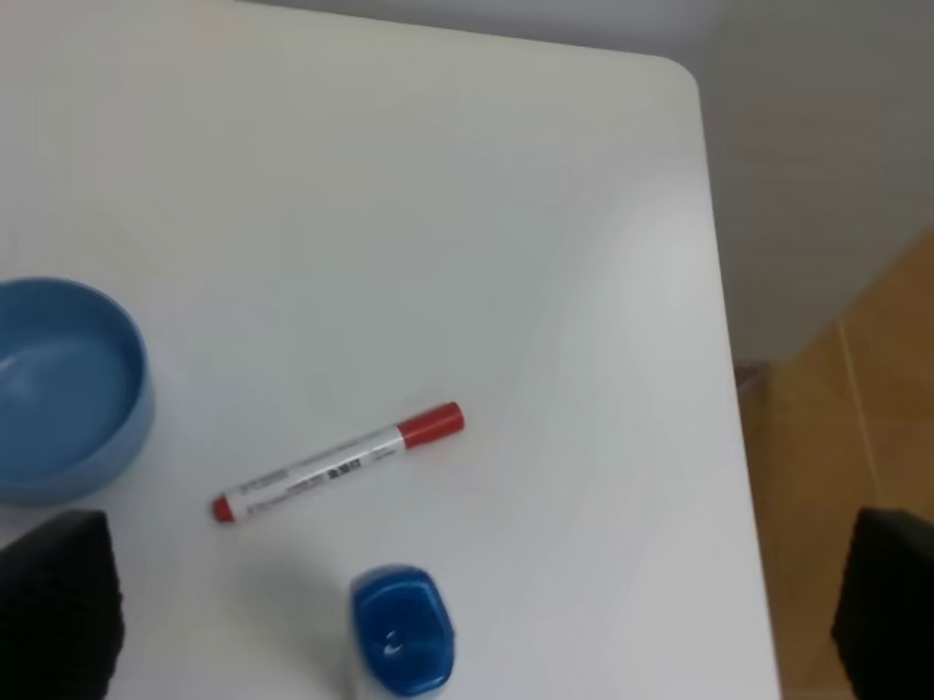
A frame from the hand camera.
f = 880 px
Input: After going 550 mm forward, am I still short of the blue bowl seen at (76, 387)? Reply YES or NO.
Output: NO
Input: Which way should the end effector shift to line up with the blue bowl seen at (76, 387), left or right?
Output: Left
